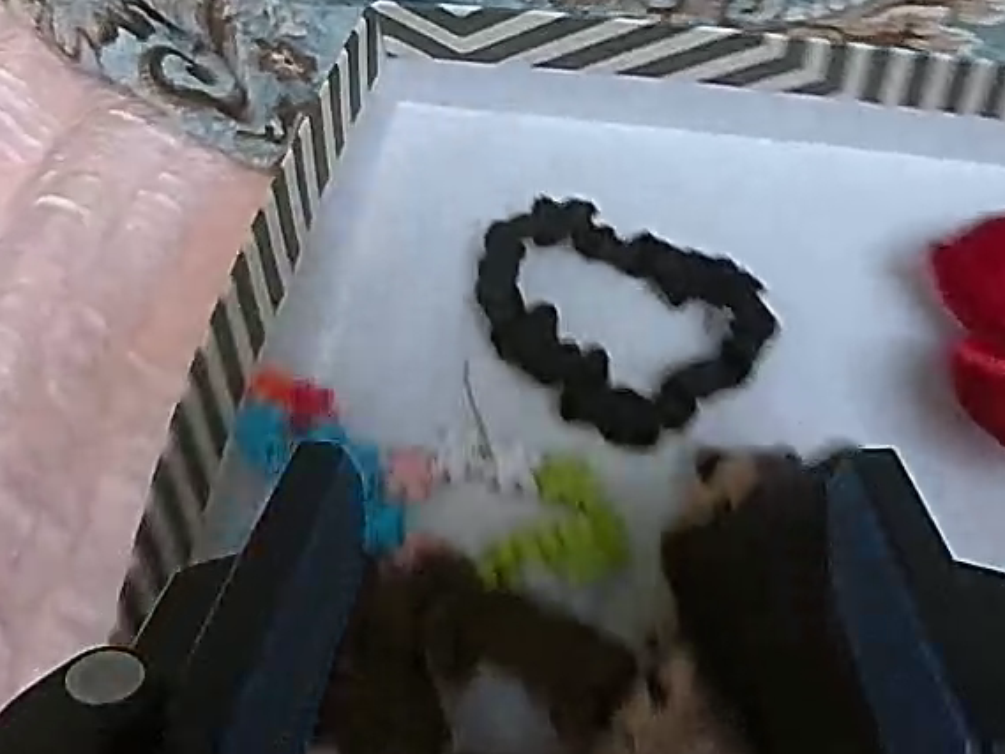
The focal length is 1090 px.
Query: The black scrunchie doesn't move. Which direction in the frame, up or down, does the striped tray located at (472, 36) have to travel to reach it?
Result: down
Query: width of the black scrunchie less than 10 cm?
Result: yes
